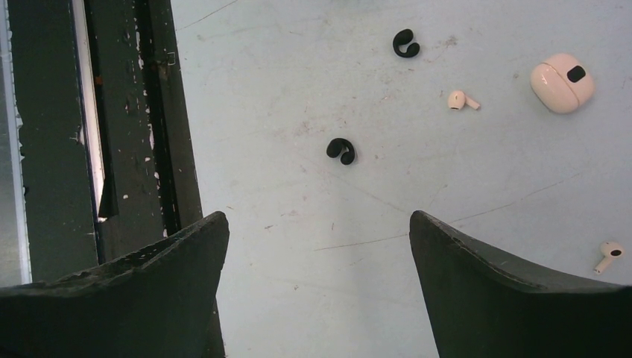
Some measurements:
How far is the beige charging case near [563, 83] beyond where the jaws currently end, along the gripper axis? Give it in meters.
About 0.168m, forward only.
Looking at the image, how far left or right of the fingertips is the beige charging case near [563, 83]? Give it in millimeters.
About 222mm to the right, I think.
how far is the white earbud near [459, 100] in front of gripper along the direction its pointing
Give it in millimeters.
It's 164mm.
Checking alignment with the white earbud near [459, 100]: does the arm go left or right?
Hmm, right.
